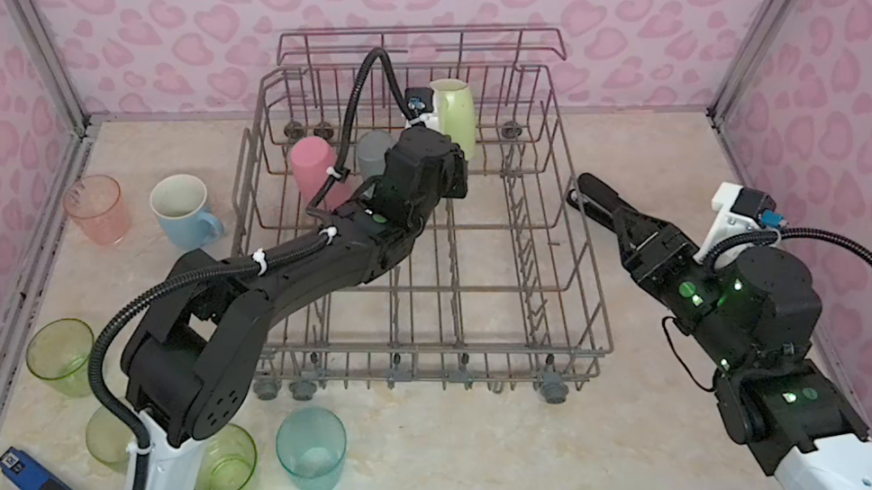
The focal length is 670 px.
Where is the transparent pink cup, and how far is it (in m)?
(106, 210), 0.991 m
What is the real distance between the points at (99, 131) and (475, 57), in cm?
68.8
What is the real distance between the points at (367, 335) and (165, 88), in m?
0.601
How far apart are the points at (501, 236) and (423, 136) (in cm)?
38.2
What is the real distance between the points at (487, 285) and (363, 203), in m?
0.347
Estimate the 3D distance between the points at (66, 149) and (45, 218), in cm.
15.5
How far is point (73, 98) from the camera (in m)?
1.212
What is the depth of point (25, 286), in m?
1.060
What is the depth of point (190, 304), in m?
0.579
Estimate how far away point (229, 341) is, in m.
0.519
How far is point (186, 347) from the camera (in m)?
0.547
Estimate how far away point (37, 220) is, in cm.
113.6
